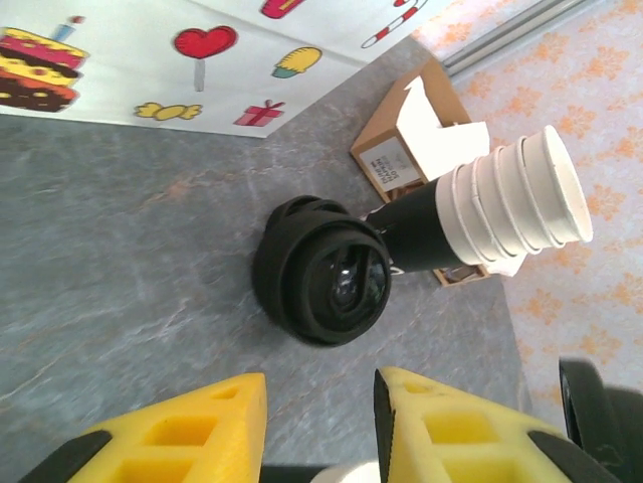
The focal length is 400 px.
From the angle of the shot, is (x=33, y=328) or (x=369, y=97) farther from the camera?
(x=369, y=97)

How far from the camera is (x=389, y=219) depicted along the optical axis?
348mm

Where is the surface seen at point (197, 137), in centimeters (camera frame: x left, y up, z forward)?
(8.3, 7.3, 27.6)

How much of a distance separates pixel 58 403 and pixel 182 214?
12.0cm

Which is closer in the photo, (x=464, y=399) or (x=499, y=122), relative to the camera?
(x=464, y=399)

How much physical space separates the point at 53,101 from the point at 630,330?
734 millimetres

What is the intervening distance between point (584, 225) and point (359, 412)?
22.4 centimetres

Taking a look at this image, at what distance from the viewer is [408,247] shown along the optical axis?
0.337 m

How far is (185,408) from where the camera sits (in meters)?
0.072

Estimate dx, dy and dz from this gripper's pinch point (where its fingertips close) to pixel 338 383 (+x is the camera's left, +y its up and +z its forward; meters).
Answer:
(-0.016, -0.077, 0.218)

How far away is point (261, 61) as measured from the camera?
8.46 inches

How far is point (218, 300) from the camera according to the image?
254mm

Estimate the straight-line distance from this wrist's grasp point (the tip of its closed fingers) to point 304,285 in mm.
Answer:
137

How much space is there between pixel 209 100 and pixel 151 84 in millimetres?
40

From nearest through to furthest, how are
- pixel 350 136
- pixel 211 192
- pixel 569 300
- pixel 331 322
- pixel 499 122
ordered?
pixel 331 322
pixel 211 192
pixel 350 136
pixel 569 300
pixel 499 122

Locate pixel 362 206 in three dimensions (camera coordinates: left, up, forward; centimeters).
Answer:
(-4.6, 3.6, 40.2)

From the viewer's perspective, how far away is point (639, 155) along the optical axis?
0.585 metres

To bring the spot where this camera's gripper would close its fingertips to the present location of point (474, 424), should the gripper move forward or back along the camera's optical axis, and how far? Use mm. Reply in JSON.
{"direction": "back", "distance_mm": 25}

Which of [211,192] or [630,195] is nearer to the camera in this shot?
[211,192]

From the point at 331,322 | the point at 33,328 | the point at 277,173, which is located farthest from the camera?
the point at 277,173

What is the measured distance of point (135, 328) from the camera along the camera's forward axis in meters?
0.212

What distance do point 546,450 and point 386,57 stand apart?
1.868 feet

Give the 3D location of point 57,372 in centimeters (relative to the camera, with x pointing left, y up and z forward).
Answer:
(12.0, -6.1, 18.2)

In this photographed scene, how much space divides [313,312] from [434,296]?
0.266 meters

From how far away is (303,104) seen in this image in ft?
0.940

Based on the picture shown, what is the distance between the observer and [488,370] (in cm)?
51.9

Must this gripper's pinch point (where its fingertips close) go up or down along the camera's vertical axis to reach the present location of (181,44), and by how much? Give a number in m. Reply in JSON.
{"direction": "up", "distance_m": 0.126}
